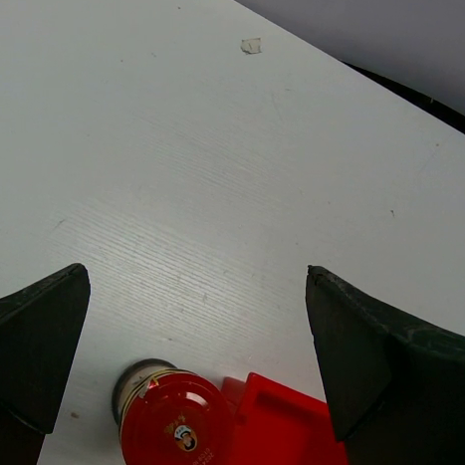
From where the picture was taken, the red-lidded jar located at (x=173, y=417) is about 0.223 m away.
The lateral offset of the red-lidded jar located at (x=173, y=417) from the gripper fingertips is 0.015 m left.
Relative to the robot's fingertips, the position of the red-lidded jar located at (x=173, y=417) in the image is lower.
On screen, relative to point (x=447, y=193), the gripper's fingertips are lower.
